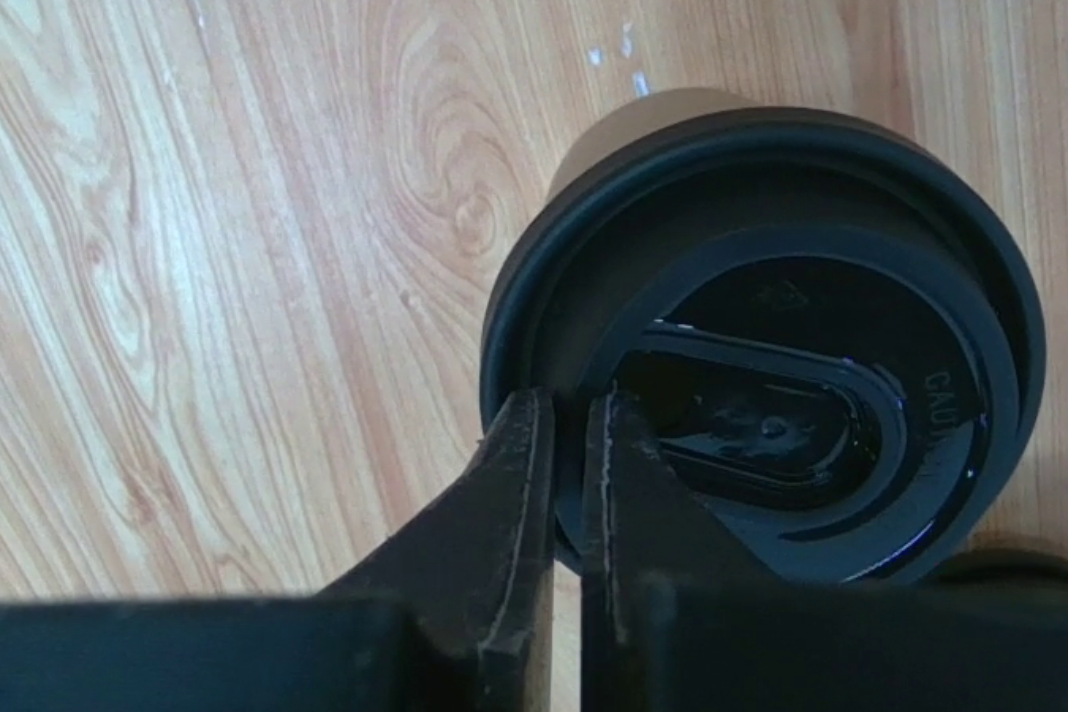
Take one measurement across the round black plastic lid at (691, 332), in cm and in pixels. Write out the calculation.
Actual size ≈ 8.4 cm
Endpoints: (487, 319), (1042, 357)
Size in the image = sqrt((1042 - 487)^2 + (357 - 319)^2) = 556 px
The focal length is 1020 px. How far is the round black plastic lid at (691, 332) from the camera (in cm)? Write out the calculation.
Depth = focal length * actual size / size in the image = 1020 * 8.4 / 556 = 15.4 cm
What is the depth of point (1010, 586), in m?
0.259
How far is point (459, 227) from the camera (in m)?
0.247
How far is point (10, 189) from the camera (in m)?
0.240
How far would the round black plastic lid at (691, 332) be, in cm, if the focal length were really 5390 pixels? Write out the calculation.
Depth = focal length * actual size / size in the image = 5390 * 8.4 / 556 = 81.4 cm
